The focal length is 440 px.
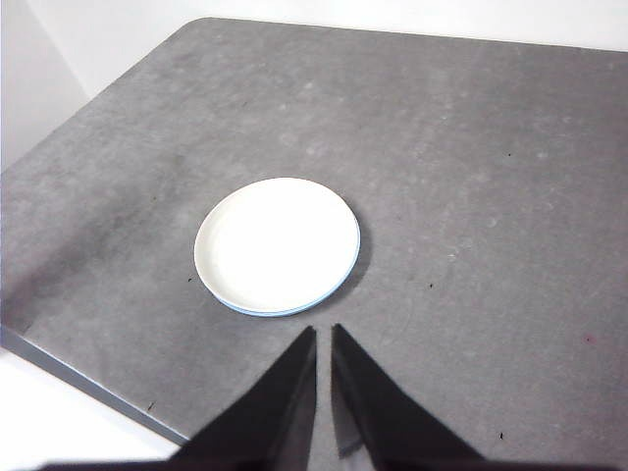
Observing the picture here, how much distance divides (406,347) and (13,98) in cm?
139.1

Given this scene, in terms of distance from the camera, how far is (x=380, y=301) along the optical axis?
49.7cm

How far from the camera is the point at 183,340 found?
512mm

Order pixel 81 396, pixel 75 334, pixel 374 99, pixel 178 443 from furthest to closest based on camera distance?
1. pixel 374 99
2. pixel 75 334
3. pixel 81 396
4. pixel 178 443

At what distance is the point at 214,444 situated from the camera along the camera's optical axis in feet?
0.230

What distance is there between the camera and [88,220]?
66.7 centimetres

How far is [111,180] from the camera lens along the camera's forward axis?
0.719 m

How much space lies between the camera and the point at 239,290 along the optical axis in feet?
1.717

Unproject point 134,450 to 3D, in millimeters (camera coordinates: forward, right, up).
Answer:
(443, -186, -216)

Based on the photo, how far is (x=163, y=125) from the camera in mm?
791

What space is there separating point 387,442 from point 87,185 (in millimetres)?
763

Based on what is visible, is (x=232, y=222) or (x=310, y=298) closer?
(x=310, y=298)

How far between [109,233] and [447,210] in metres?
0.474

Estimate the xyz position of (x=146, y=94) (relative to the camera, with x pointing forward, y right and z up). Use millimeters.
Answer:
(868, -342, 272)

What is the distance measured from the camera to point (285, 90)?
797 mm

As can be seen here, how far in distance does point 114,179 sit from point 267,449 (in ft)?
2.417

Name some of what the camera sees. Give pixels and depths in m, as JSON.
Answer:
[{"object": "blue plate", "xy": [294, 310], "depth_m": 0.493}, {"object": "white plate", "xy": [278, 243], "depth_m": 0.561}, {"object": "desk", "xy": [471, 177], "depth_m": 0.592}]

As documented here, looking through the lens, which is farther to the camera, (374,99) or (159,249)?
(374,99)
